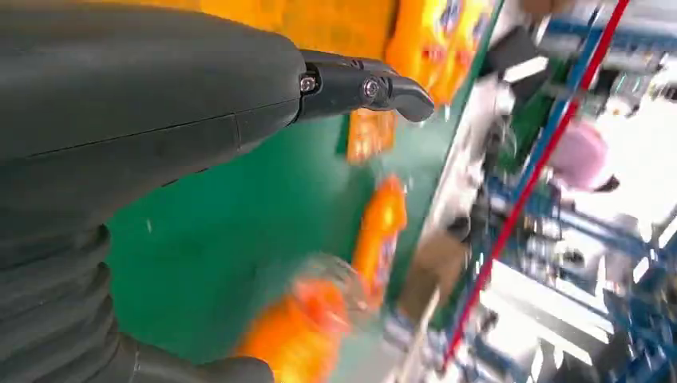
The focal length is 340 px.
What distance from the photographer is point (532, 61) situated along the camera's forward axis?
0.801 meters

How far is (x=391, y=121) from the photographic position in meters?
0.528

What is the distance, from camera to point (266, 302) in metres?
0.496

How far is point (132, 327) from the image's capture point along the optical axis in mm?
324

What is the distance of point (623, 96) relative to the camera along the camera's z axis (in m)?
3.214

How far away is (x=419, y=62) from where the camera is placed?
416 mm

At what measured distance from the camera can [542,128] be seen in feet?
7.240
